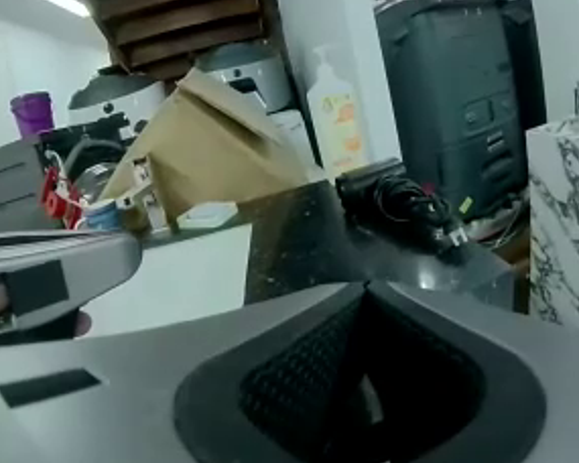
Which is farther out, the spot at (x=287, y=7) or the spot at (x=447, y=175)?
spot at (x=287, y=7)
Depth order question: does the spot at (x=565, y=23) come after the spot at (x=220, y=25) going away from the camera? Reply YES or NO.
NO
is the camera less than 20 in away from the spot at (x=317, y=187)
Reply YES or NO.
NO
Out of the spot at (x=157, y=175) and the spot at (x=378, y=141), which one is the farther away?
spot at (x=378, y=141)
